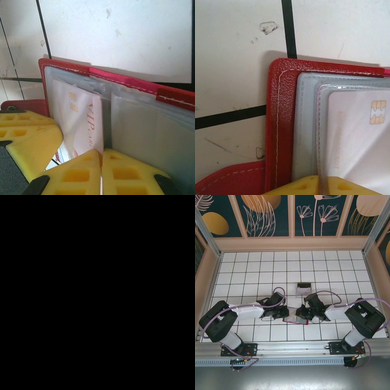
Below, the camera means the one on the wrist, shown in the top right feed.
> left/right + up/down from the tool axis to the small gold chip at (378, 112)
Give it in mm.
Slide 27 millimetres right and 28 millimetres up.
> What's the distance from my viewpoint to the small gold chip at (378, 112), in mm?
The small gold chip at (378, 112) sits about 99 millimetres away.
